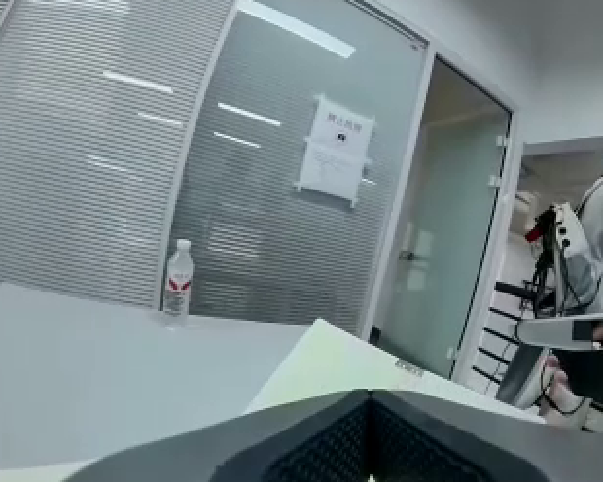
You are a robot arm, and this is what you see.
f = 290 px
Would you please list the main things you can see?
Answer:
A bottle, table, glass wall, posted paper sign, door and gripper.
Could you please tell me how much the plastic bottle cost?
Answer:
Sorry, the photo can't show that.
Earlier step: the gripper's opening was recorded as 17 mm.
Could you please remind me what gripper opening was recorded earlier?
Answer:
It was 17 mm.
How distant is the surface at (115, 197) from the point at (318, 362), in meters? Round it.
Answer:
1.2m
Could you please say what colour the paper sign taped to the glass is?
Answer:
The paper sign is white.
